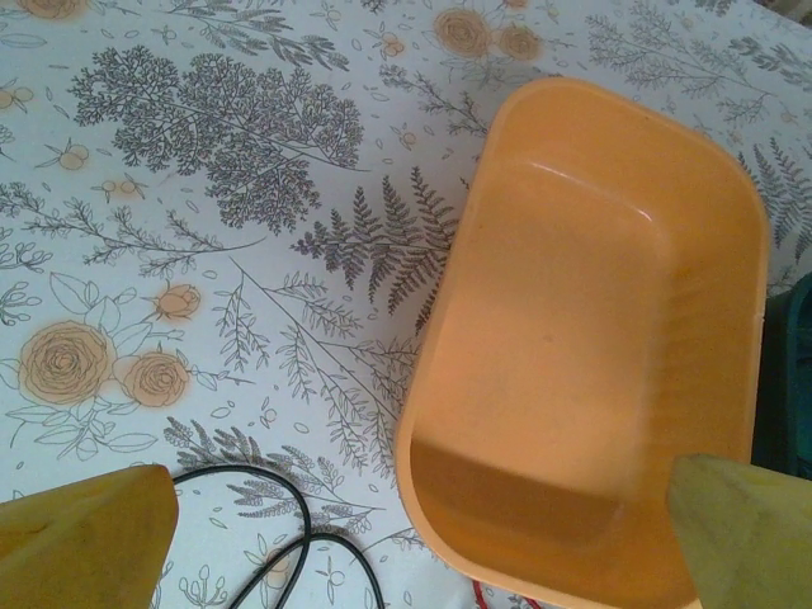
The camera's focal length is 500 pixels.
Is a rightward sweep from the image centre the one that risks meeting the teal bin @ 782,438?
yes

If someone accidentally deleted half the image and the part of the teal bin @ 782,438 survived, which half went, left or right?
left

